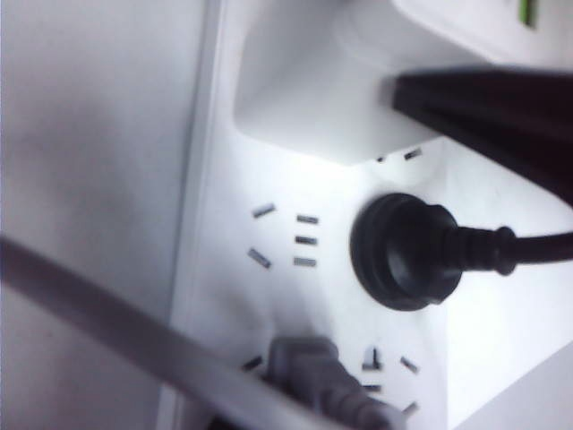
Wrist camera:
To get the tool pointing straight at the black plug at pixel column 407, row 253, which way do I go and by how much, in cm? Right 4.1 cm and up 1.4 cm.
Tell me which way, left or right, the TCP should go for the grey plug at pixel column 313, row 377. Right.
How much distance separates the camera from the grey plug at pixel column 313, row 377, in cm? 9.6 cm.
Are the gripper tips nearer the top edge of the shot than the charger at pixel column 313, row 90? No.
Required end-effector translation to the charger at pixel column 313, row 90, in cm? Right 1.3 cm, up 6.1 cm and forward 2.1 cm.
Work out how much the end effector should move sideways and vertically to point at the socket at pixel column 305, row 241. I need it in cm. Right 1.2 cm and up 1.7 cm.
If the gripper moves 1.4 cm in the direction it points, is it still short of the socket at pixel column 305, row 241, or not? Yes.
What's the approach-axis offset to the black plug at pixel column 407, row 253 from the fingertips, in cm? 3.2 cm.
